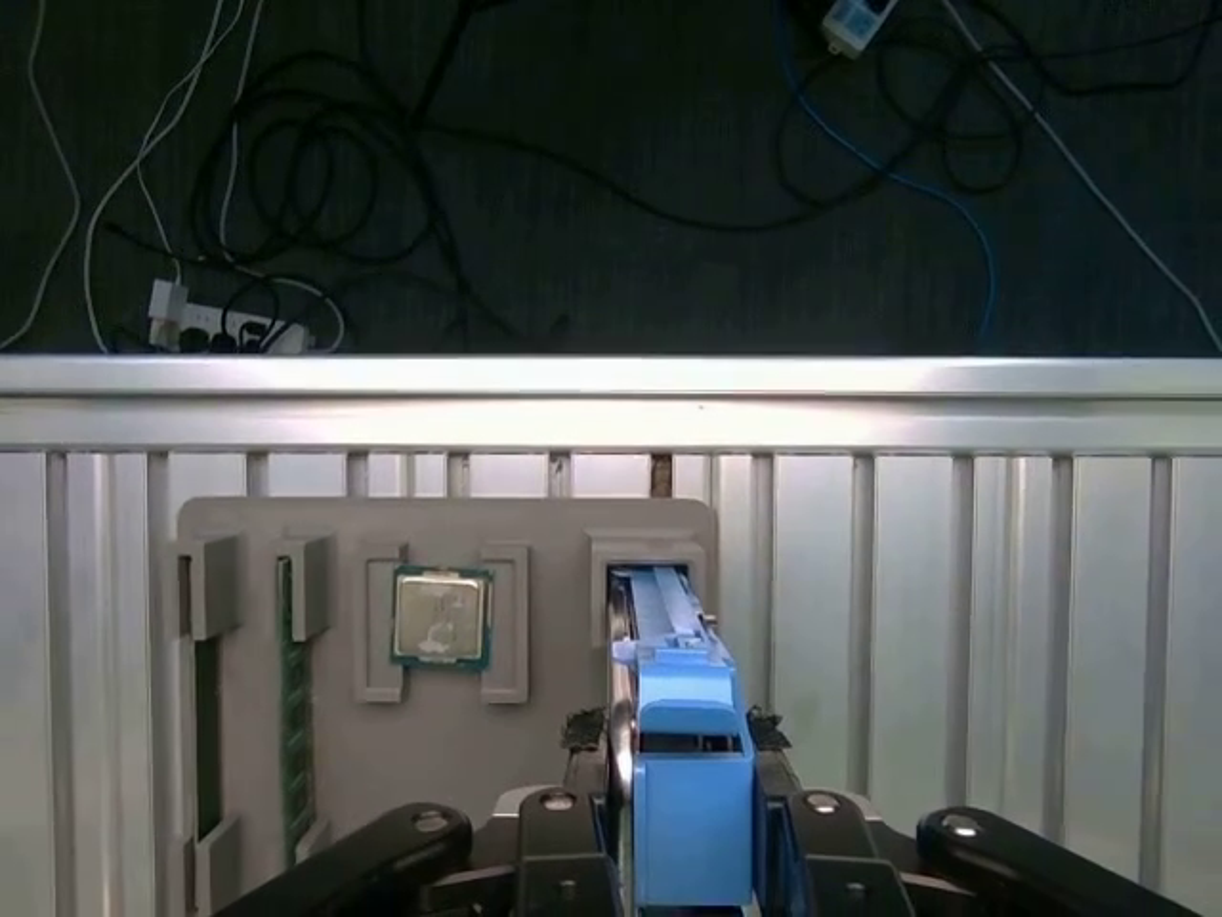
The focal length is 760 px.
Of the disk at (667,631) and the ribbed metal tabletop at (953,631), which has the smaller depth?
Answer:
the disk
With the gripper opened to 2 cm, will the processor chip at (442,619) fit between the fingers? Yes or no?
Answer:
no
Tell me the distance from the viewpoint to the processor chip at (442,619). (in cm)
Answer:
27.7 cm
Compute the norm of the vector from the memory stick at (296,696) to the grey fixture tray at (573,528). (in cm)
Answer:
11.8 cm
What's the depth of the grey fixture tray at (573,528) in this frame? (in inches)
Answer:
11.4 in
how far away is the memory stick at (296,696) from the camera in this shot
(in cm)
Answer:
27.4 cm
